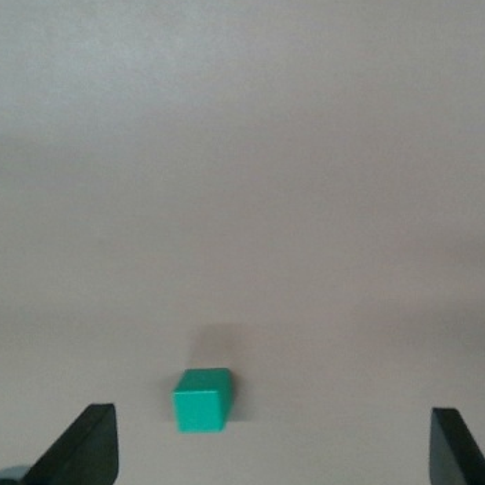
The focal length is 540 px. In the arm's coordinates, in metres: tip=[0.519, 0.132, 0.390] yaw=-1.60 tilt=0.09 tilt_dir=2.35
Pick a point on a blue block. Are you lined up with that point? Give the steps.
Blue block: pixel (203, 393)
Where the gripper would land: (325, 214)
Gap right in the picture: about -0.126 m
Gap up in the picture: about -0.180 m
Picture right, in the arm's axes = (cos(yaw), sin(yaw)) = (cos(-1.60), sin(-1.60)) = (-0.029, -1.000)
Picture up, in the arm's axes = (-sin(yaw), cos(yaw)) = (1.000, -0.029)
Move = gap right * picture right + gap up * picture up = -0.126 * (-0.029, -1.000) + (-0.180) * (1.000, -0.029) = (-0.176, 0.131) m
New position = tip + move = (0.519, 0.132) + (-0.176, 0.131) = (0.343, 0.263) m
Distance to move = sqrt((-0.176)^2 + 0.131^2) = 0.219 m
Lined up (within 0.02 m)? 0.219 >= 0.02, so no
